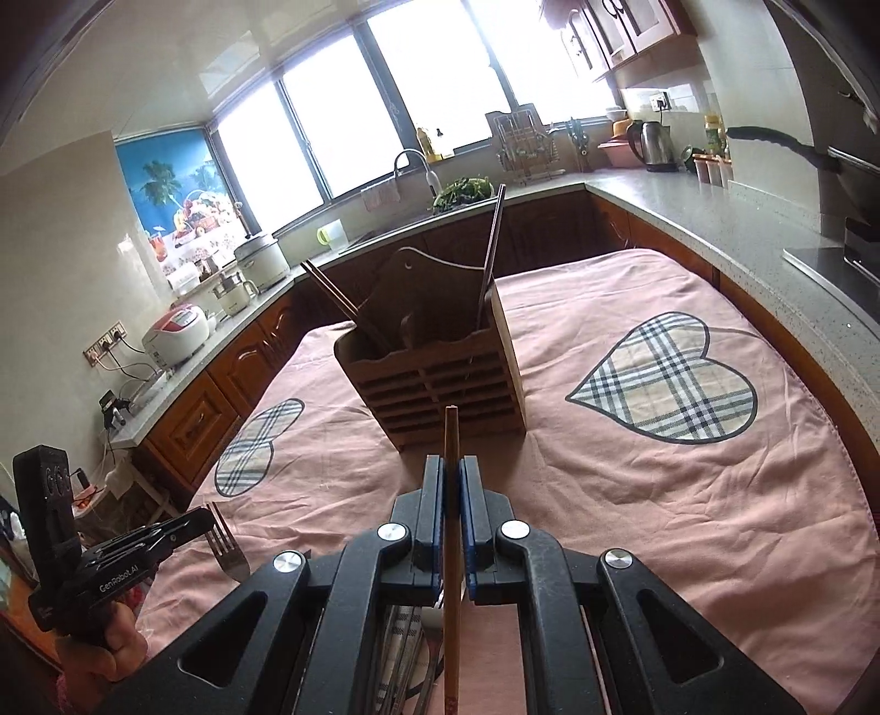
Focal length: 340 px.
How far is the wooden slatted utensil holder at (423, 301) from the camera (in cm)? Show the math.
True size: about 19.4 cm
Edges: (410, 248), (439, 441)
Size in pixels = sqrt((439 - 410)^2 + (441 - 248)^2) = 195 px
Distance = focal length * true size / size in pixels = 340 * 19.4 / 195 = 33.8 cm
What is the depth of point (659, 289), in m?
0.417
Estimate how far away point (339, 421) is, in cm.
44.6
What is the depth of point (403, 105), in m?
1.563
